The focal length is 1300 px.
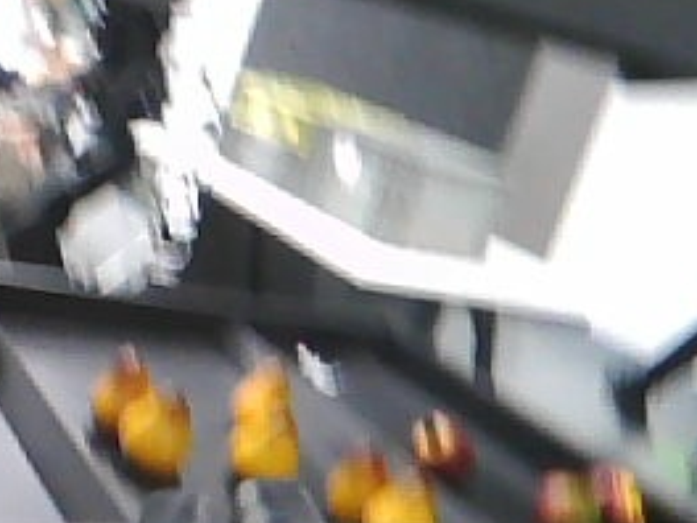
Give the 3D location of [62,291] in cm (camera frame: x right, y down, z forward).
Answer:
(-37.1, 4.1, 166.6)

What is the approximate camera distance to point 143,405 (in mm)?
1378

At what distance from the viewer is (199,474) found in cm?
140.3

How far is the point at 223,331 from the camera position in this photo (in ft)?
6.059

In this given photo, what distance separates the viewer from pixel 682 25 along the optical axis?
51.6cm

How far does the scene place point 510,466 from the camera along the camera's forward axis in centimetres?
174.4

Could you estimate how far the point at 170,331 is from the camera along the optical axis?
5.939ft

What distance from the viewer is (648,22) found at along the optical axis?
505 mm

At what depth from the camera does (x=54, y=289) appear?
1.672 meters

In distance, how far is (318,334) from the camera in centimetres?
195.5

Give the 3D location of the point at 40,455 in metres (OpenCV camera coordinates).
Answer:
(-0.309, 0.197, 1.294)
